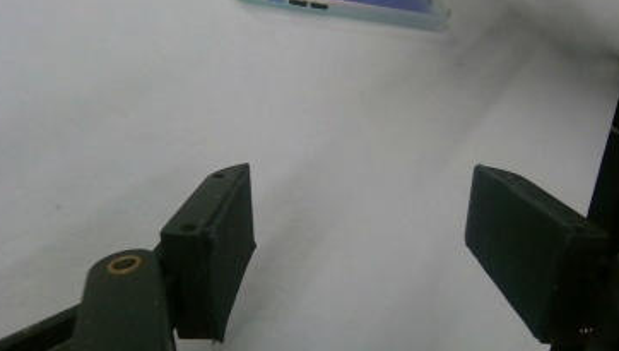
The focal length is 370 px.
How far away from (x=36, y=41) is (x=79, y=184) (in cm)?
7.0

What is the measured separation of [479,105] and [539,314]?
18.0 centimetres

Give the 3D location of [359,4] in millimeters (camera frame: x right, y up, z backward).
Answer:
(32, 109, -238)

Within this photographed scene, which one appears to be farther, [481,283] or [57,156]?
[481,283]

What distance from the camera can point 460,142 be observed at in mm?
208

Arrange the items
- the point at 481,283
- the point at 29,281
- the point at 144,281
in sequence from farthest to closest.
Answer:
the point at 481,283 > the point at 29,281 > the point at 144,281

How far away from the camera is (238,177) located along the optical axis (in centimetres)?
9.6

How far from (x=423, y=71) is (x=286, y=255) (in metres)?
0.15

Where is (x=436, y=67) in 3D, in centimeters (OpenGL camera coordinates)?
(8.1, 6.8, -23.4)

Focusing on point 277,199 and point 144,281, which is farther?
point 277,199

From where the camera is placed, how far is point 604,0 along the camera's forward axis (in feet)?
1.21

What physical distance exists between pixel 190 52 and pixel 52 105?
0.207 feet

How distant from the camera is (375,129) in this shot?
7.61 inches

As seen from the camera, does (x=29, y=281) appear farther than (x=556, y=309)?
Yes

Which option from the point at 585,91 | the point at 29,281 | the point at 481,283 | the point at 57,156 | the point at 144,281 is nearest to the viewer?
the point at 144,281

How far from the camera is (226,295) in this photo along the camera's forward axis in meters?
0.08

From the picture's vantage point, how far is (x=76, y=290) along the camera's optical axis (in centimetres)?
12.1

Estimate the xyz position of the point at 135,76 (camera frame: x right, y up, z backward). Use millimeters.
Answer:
(-76, 43, -166)

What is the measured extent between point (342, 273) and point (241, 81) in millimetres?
102

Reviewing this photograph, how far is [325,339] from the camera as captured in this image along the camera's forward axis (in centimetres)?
13.6

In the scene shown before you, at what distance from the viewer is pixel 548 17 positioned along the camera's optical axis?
31.4 cm

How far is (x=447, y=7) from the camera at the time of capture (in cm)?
27.1

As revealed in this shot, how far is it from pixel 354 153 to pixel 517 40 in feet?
0.64
